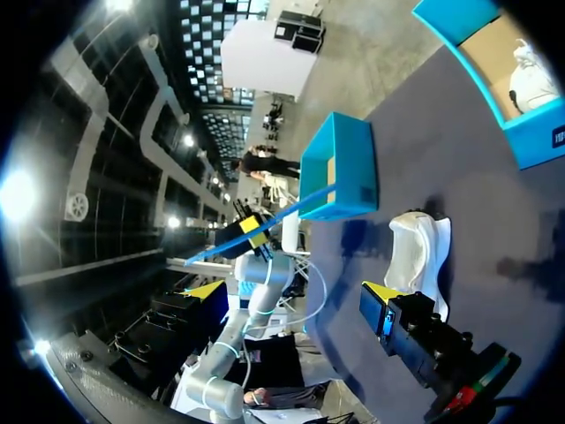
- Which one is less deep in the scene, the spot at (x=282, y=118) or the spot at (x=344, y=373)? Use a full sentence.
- Between the spot at (x=282, y=118) and the spot at (x=344, y=373), the one closer to the camera is the spot at (x=344, y=373).
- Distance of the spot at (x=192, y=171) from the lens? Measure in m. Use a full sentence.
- From the lens, the spot at (x=192, y=171) is about 6.64 meters away.
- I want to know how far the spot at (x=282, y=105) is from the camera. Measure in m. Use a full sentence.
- Seen from the camera, the spot at (x=282, y=105) lies at a depth of 6.29 meters.
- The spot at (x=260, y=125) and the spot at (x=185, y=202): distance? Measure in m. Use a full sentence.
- The straight-line distance between the spot at (x=260, y=125) and the spot at (x=185, y=202) is 4.32 meters.
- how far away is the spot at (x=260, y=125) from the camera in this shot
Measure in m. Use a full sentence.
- Seen from the camera, the spot at (x=260, y=125) lies at a depth of 6.82 meters.
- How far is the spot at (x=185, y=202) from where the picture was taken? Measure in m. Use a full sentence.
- Looking through the camera, the spot at (x=185, y=202) is about 6.48 meters away.
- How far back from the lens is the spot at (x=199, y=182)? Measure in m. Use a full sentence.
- From where the picture was taken, the spot at (x=199, y=182) is about 7.15 meters away.
